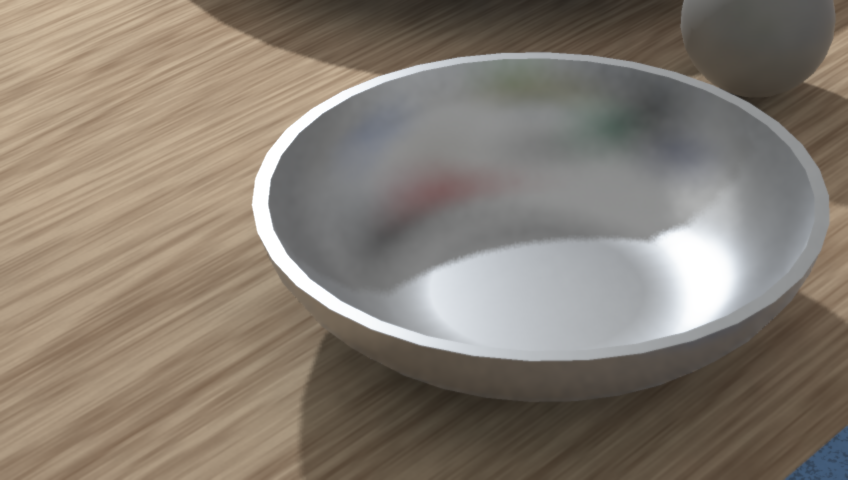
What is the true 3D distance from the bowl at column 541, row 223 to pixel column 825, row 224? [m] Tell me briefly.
Close to 0.073 m.
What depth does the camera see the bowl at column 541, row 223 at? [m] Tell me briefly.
Somewhere near 0.423 m.
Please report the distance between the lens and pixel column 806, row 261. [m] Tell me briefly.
Somewhere near 0.364 m.
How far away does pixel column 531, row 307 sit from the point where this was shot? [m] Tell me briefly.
0.396 m from the camera.
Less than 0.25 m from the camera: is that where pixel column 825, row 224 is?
no
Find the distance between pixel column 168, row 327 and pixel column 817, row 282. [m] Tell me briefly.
Straight line: 0.142 m.
